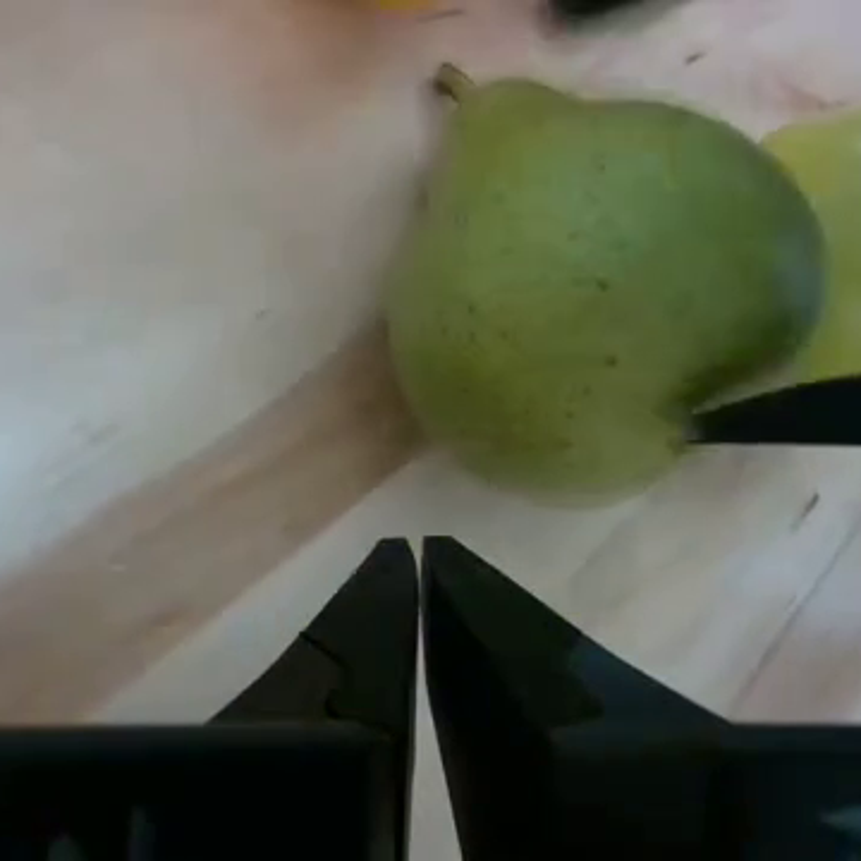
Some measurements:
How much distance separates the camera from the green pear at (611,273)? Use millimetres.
122 mm.
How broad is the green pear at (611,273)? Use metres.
0.070 m.
